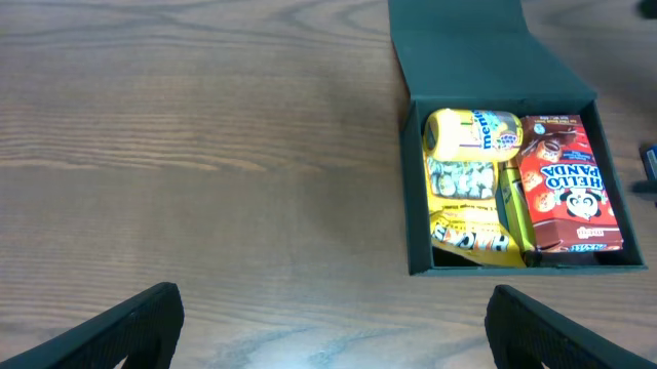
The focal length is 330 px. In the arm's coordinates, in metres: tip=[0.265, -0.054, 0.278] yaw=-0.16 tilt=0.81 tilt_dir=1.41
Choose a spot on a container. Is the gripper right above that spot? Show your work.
Container: pixel (418, 185)
Where the gripper would land: (330, 305)
Offset right in the picture ≈ 0.090 m
Offset up in the picture ≈ 0.119 m
Picture right, in the arm's axes = (cos(yaw), sin(yaw)) = (cos(-0.16), sin(-0.16)) = (0.987, -0.159)
Picture up, in the arm's axes = (-sin(yaw), cos(yaw)) = (0.159, 0.987)
Move = offset right × picture right + offset up × picture up = 0.090 × (0.987, -0.159) + 0.119 × (0.159, 0.987) = (0.108, 0.103) m
New position = tip + move = (0.265, -0.054) + (0.108, 0.103) = (0.373, 0.049) m
Distance to move = √(0.108² + 0.103²) = 0.149 m
Lined up (within 0.02 m)? 0.149 ≥ 0.02, so no
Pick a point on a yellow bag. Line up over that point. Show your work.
Yellow bag: pixel (468, 210)
Where the gripper would land: (330, 305)
Offset right in the picture ≈ 0.146 m
Offset up in the picture ≈ 0.097 m
Picture right, in the arm's axes = (cos(yaw), sin(yaw)) = (cos(-0.16), sin(-0.16)) = (0.987, -0.159)
Picture up, in the arm's axes = (-sin(yaw), cos(yaw)) = (0.159, 0.987)
Move = offset right × picture right + offset up × picture up = 0.146 × (0.987, -0.159) + 0.097 × (0.159, 0.987) = (0.160, 0.073) m
New position = tip + move = (0.265, -0.054) + (0.160, 0.073) = (0.425, 0.019) m
Distance to move = √(0.160² + 0.073²) = 0.176 m
Lined up before moving (within 0.02 m)? 0.176 ≥ 0.02, so no
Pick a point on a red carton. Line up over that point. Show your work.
Red carton: pixel (570, 185)
Where the gripper would land: (330, 305)
Offset right in the picture ≈ 0.234 m
Offset up in the picture ≈ 0.112 m
Picture right, in the arm's axes = (cos(yaw), sin(yaw)) = (cos(-0.16), sin(-0.16)) = (0.987, -0.159)
Picture up, in the arm's axes = (-sin(yaw), cos(yaw)) = (0.159, 0.987)
Move = offset right × picture right + offset up × picture up = 0.234 × (0.987, -0.159) + 0.112 × (0.159, 0.987) = (0.249, 0.073) m
New position = tip + move = (0.265, -0.054) + (0.249, 0.073) = (0.514, 0.019) m
Distance to move = √(0.249² + 0.073²) = 0.259 m
Lined up before moving (within 0.02 m)? 0.259 ≥ 0.02, so no
